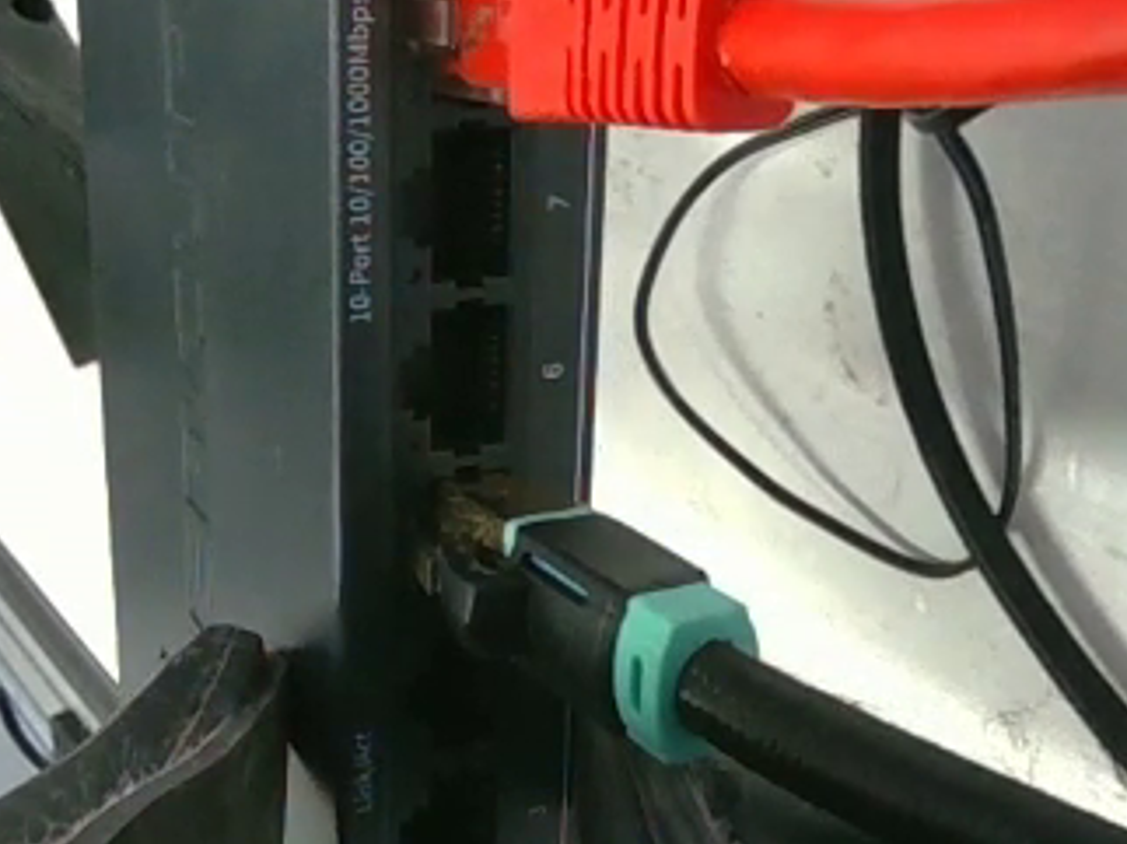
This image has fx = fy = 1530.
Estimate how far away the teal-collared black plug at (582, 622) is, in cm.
11.4
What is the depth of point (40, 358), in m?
0.665
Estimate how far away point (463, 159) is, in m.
0.120
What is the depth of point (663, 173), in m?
0.304
